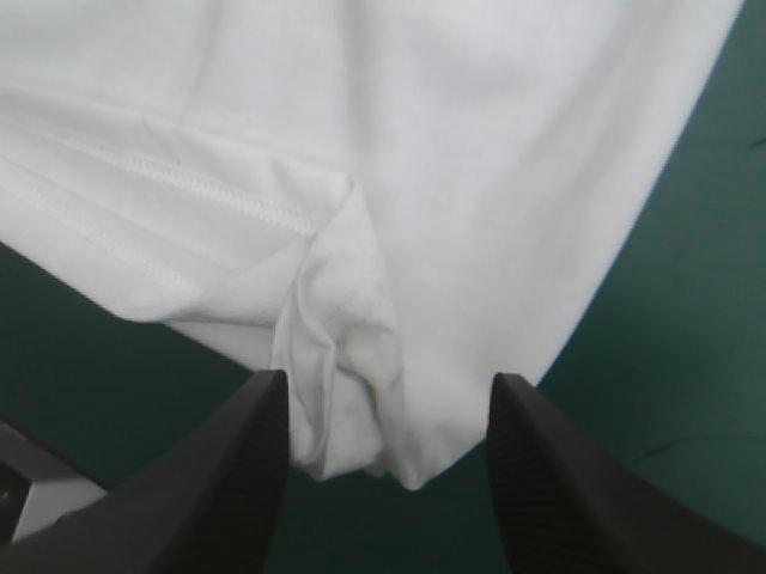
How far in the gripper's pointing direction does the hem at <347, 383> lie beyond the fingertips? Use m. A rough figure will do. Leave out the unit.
0.03
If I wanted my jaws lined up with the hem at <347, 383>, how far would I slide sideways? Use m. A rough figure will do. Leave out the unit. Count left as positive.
+0.01
